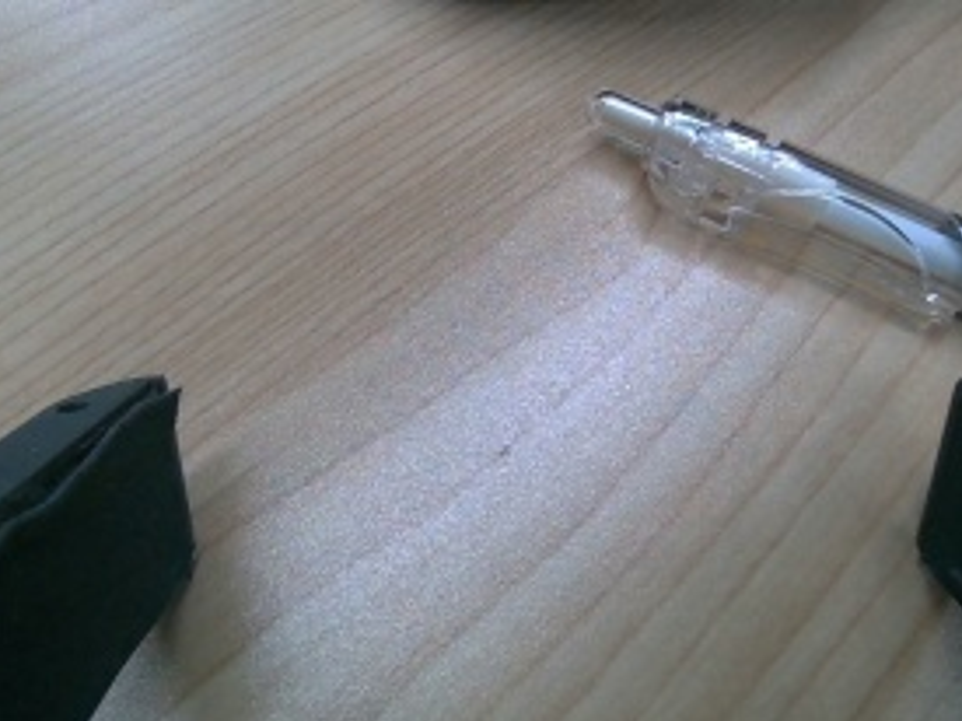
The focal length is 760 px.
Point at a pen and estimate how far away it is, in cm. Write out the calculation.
Pixel: (837, 229)
Opposite edges: (903, 309), (943, 212)
Size in pixels = √((943 − 903)² + (309 − 212)²) = 105 px
Physical size ≈ 1.4 cm
Depth = focal length × physical size ÷ size in pixels = 760 × 1.4 ÷ 105 = 10.1 cm
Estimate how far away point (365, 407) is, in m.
0.103
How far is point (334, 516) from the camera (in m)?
0.097
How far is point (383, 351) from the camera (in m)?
0.106
